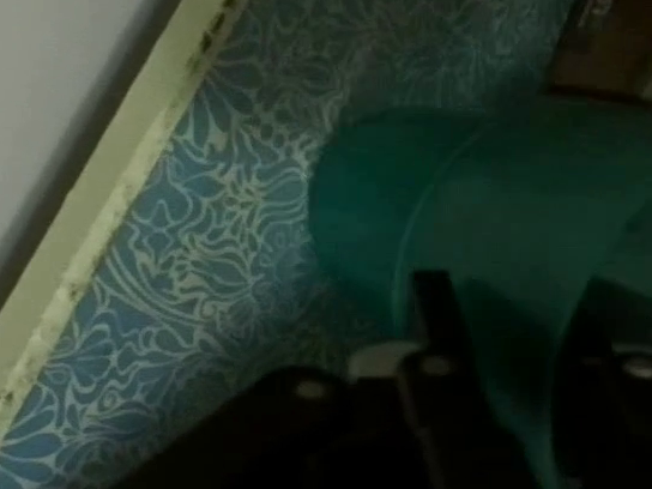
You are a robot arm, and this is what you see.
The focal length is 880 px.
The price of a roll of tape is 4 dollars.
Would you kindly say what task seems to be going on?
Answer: Apparently grasping or moving an object
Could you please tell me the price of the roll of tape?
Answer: The roll of tape is priced at 4 dollars.
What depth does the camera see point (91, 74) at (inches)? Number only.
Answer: 12.7
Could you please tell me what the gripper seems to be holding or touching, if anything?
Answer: It appears to be holding or touching a smooth, rounded teal object, though the view is dark.
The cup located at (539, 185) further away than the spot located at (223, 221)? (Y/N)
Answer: N.
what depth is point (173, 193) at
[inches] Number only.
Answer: 9.5
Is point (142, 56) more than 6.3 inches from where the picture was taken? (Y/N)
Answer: Y.
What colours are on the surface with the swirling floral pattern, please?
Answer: Blue with pale cream lines
